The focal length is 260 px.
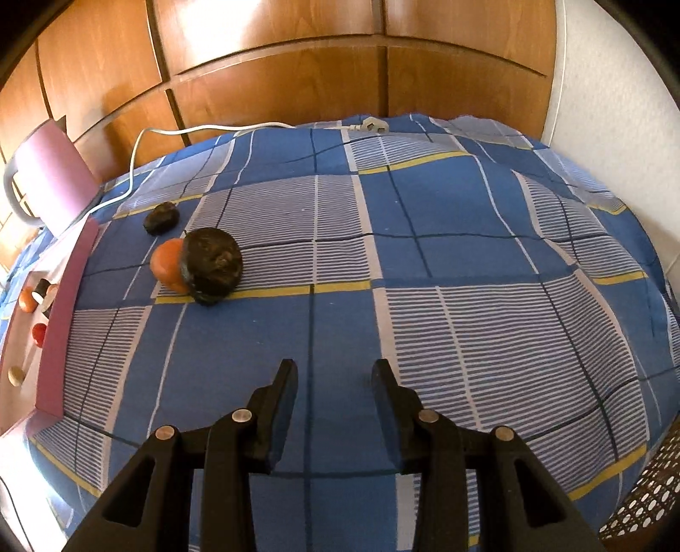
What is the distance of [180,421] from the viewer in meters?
0.114

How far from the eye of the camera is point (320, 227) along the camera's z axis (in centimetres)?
20.6

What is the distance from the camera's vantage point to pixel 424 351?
5.21 inches

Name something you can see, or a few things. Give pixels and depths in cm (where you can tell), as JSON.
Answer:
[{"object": "dark wrinkled fruit", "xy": [211, 266], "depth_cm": 14.4}, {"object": "red tomato", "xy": [39, 332]}, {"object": "checked blue cloth", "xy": [468, 238], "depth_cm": 18.5}, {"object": "pale round potato", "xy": [17, 375]}]

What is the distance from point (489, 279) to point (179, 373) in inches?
8.31

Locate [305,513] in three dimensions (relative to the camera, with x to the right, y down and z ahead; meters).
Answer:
(-0.012, 0.094, 0.084)

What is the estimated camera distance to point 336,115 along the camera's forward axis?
393mm

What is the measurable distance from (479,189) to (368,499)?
263 millimetres

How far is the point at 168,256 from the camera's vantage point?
14.9 cm

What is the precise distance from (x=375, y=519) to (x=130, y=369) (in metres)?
0.171

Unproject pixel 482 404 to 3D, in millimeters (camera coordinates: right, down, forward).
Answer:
(76, 55, 109)

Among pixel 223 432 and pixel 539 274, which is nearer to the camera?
pixel 223 432

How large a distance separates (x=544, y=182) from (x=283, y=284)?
1.201ft

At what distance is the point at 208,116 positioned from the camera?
36.6cm

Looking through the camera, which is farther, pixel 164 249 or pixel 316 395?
pixel 164 249

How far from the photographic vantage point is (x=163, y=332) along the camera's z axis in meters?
0.152

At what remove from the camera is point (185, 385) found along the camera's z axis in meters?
0.127

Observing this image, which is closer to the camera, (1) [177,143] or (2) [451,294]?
(2) [451,294]
